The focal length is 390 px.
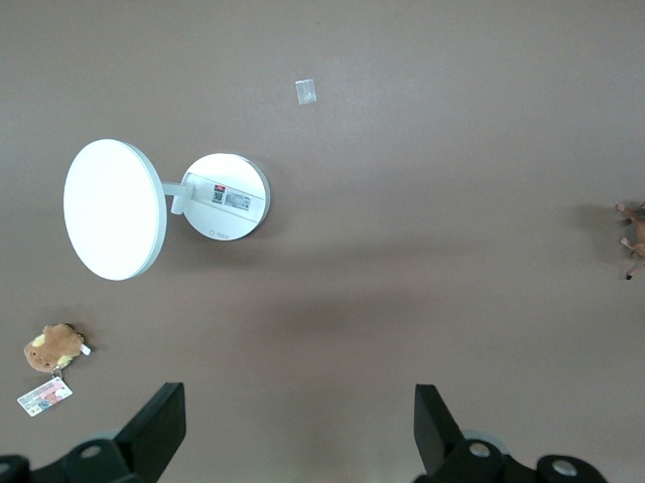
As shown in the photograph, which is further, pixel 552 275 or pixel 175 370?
pixel 175 370

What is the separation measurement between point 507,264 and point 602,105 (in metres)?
0.243

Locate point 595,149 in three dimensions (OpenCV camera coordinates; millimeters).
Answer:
(367, -131, 527)

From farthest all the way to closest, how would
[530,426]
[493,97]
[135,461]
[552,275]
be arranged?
[530,426], [552,275], [493,97], [135,461]

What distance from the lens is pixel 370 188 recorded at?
54.9 centimetres

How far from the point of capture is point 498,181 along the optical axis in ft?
1.773

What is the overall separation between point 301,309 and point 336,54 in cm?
36.1

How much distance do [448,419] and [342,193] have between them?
450 millimetres

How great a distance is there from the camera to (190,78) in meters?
0.528

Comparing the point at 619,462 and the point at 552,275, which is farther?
the point at 619,462

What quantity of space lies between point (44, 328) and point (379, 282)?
20.28 inches

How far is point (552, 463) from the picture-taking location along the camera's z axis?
98mm

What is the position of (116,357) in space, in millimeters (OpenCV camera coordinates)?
(-334, 179, 620)

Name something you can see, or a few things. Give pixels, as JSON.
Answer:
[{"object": "lion statue", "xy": [641, 246]}]

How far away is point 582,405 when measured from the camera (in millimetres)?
603

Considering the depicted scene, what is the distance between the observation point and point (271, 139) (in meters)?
0.541

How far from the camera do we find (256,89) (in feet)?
1.732

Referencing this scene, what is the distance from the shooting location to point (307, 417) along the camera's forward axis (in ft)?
2.057
